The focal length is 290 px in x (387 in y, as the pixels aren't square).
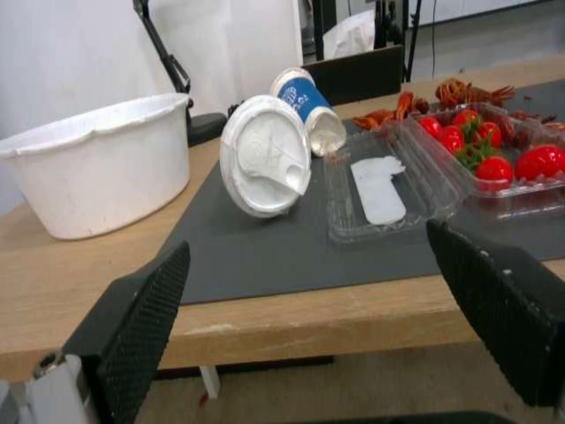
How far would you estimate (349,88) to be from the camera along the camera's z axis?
0.663 meters

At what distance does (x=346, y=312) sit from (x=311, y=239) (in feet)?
0.256

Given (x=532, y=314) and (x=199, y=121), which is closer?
(x=532, y=314)

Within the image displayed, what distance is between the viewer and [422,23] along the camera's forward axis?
2.262 metres

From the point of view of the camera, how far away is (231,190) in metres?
0.272

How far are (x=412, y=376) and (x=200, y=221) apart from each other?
99.0 cm

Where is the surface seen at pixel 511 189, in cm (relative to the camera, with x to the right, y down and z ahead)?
(16.4, -1.4, 20.3)

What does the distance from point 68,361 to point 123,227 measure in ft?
1.057

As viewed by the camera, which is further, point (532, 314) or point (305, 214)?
point (305, 214)

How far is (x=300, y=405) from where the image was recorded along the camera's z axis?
3.321ft

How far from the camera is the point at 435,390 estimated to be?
966 millimetres

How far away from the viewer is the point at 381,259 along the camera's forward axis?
0.707ft

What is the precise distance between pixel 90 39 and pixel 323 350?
89.4 centimetres

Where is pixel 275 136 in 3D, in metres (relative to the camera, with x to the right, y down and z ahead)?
(-0.006, -0.055, 0.266)

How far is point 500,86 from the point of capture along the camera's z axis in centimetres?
54.6

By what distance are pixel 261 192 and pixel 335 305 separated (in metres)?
0.116

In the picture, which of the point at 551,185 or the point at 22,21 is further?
the point at 22,21

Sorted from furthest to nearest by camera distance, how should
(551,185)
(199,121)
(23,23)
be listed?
1. (23,23)
2. (199,121)
3. (551,185)

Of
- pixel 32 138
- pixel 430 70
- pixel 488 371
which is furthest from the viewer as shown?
pixel 430 70

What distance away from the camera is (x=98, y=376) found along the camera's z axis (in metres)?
0.066

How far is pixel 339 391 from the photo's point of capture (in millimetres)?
1026

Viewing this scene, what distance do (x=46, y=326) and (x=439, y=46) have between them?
2974 millimetres

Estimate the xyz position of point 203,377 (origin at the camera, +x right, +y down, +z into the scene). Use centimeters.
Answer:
(-29.7, 45.9, 108.4)
